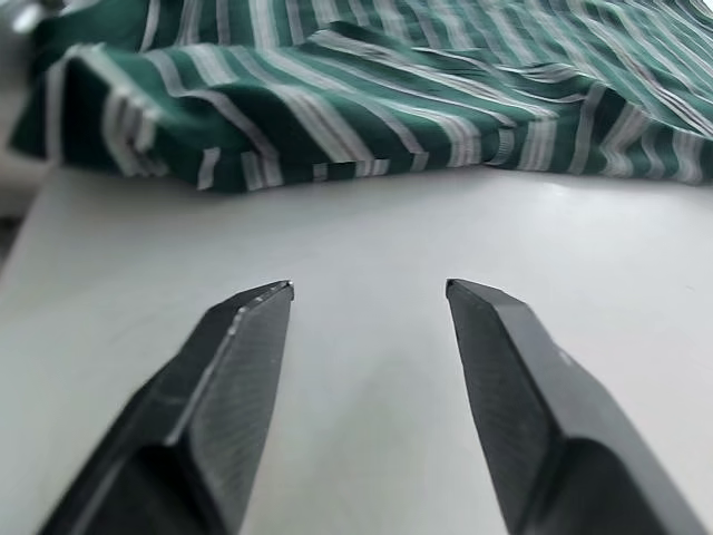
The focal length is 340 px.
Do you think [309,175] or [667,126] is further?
[667,126]

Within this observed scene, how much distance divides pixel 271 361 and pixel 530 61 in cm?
25.4

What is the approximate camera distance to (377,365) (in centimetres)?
10.7

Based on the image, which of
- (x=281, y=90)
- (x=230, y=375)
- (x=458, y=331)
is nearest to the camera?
(x=230, y=375)

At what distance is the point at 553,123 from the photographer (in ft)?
0.618

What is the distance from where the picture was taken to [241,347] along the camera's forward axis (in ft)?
0.216

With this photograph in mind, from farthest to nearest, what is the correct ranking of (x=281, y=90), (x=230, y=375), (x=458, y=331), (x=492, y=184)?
(x=492, y=184)
(x=281, y=90)
(x=458, y=331)
(x=230, y=375)

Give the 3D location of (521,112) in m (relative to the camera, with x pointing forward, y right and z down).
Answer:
(0.184, 0.087, -0.092)

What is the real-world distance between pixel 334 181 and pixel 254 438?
0.384ft

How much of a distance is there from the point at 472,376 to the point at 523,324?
0.073 feet

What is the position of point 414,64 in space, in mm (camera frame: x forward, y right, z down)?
(193, 31, -124)

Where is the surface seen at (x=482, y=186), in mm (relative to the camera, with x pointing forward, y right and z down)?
(180, 65, -50)

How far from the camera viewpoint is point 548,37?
0.816ft

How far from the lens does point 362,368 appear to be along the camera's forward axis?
0.107 meters

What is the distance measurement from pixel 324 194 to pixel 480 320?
100 mm

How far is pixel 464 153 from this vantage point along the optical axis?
171 millimetres

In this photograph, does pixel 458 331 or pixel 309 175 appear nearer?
pixel 458 331

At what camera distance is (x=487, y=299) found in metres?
0.075

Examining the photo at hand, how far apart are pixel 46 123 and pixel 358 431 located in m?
0.141

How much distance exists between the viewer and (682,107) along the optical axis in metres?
0.228

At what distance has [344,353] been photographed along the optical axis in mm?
109

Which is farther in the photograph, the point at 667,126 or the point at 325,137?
the point at 667,126

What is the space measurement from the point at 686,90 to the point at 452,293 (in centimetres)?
30.1
